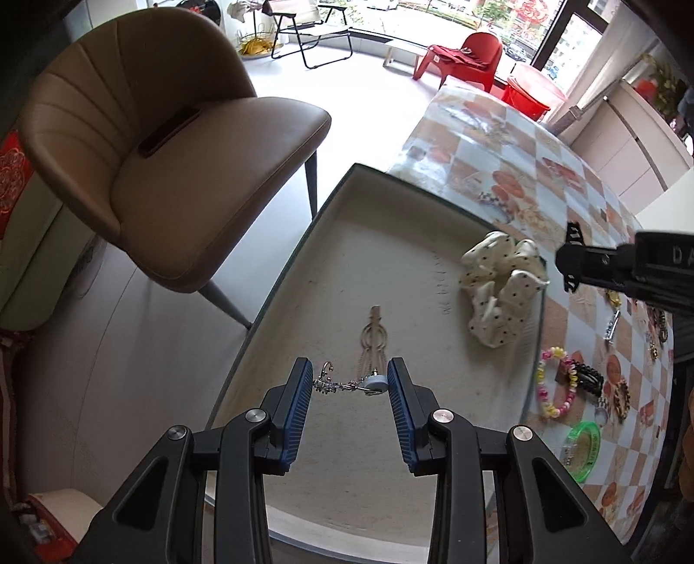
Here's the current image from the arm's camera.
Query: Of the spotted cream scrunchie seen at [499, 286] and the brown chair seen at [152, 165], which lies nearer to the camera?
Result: The spotted cream scrunchie is in front.
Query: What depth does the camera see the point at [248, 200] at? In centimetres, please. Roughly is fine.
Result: Looks like 39 cm.
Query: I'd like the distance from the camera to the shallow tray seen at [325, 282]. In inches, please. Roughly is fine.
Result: Its depth is about 8 in.
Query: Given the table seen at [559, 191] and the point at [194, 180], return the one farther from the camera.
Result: That's the point at [194, 180].
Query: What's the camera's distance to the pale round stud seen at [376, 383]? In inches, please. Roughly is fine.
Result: Approximately 5 in.
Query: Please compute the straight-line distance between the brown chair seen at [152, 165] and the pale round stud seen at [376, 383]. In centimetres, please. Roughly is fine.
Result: Around 59 cm, point to point.
